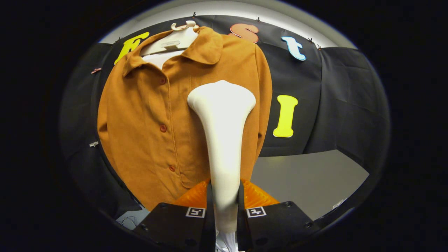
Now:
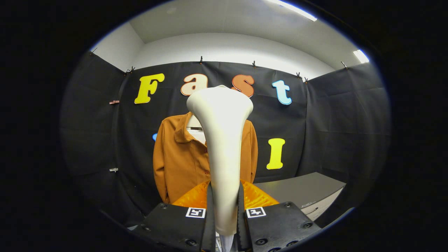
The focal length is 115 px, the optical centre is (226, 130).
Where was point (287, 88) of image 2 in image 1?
[299, 45]
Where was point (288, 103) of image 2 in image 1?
[302, 59]
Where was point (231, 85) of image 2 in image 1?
[229, 31]
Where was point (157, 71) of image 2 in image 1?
[143, 32]
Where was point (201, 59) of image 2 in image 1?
[194, 14]
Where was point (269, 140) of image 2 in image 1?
[279, 97]
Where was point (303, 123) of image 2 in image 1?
[318, 86]
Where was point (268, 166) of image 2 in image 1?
[275, 133]
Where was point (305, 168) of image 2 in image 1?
[317, 141]
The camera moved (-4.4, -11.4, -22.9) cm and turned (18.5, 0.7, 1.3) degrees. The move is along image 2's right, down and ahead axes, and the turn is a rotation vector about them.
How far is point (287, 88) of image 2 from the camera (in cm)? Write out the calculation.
In image 1: (299, 45)
Lens distortion: too large to triangulate
Estimated depth ≈ 94.1 cm
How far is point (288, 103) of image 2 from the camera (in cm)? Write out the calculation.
In image 1: (302, 59)
Lens distortion: too large to triangulate
Estimated depth ≈ 92.8 cm
